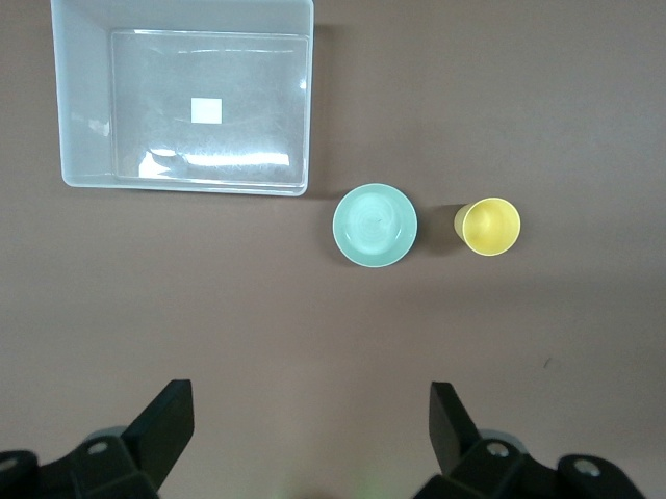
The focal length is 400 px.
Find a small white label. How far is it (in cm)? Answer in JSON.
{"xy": [206, 109], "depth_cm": 59.8}
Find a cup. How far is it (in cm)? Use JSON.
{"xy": [486, 224], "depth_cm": 60.9}
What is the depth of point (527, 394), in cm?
65.5
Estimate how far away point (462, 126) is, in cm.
59.2
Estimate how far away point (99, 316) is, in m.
0.652
